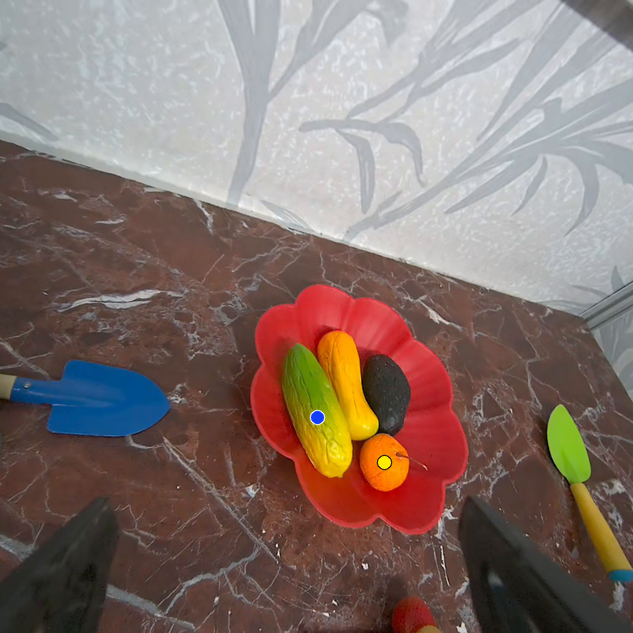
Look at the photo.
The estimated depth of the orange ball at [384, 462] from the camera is 348 millimeters.
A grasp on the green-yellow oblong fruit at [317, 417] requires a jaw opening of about 48 millimeters.
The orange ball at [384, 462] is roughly 48 millimeters across.
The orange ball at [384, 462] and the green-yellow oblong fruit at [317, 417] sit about 80 millimeters from each other.
